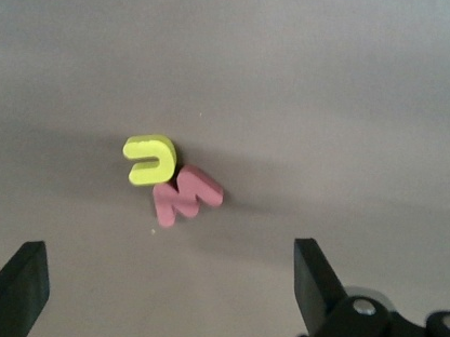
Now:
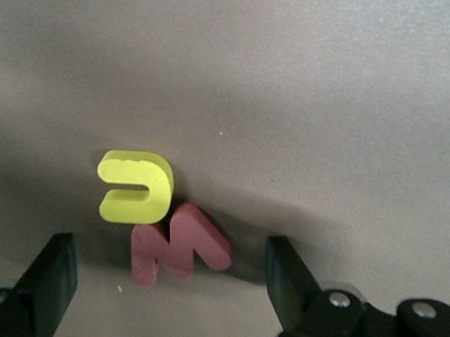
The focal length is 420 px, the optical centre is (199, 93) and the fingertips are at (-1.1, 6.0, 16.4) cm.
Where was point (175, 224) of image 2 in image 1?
[181, 180]
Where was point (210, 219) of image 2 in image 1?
[205, 173]
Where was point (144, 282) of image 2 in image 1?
[167, 222]
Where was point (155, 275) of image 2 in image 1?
[173, 216]
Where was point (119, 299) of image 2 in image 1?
[153, 234]
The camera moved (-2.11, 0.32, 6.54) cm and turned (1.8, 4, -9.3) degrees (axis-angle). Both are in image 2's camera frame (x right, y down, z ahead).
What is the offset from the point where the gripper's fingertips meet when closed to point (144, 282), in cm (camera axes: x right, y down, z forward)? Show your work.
Same point in image 1: (167, 222)
Lens distortion: small
Corrected for the turn = (167, 222) rotated by (-1.8, -4, 9.3) degrees = (115, 228)
Shift in y = 228 - 282 = -54 px
Pixels from centre = 228 - 93 = 135 px
Depth = (focal length * move down - pixels from centre * move ahead) / shift = (420 * 0.32 - 135 * 6.54) / (-54) = (134.4 - 882.9) / (-54) = -748.5 / (-54) = 13.9 cm
Right of the camera = (x - centre x) * depth / focal length = (144 - 199) * 13.9 / 420 = -1.8 cm
Down from the camera = (y - centre y) * depth / focal length = (282 - 93) * 13.9 / 420 = 6.3 cm
From the fingertips = (right, down, depth) - fingertips = (-1.8, 6.3, 13.9) - (-1.1, 6.0, 16.4) = (-0.7, 0.3, -2.5) cm
Would closing now pinch that exact spot? yes
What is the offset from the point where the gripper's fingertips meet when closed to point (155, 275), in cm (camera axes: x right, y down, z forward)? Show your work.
Same point in image 1: (173, 216)
Lens distortion: small
Corrected for the turn = (173, 216) rotated by (-1.8, -4, 9.3) degrees = (122, 223)
Shift in y = 223 - 275 = -52 px
Pixels from centre = 223 - 93 = 130 px
Depth = (focal length * move down - pixels from centre * move ahead) / shift = (420 * 0.32 - 130 * 6.54) / (-52) = (134.4 - 850.2) / (-52) = -715.8 / (-52) = 13.8 cm
Right of the camera = (x - centre x) * depth / focal length = (155 - 199) * 13.8 / 420 = -1.4 cm
Down from the camera = (y - centre y) * depth / focal length = (275 - 93) * 13.8 / 420 = 6.0 cm
From the fingertips = (right, down, depth) - fingertips = (-1.4, 6.0, 13.8) - (-1.1, 6.0, 16.4) = (-0.3, 0.0, -2.6) cm
Would closing now pinch that exact spot? maybe
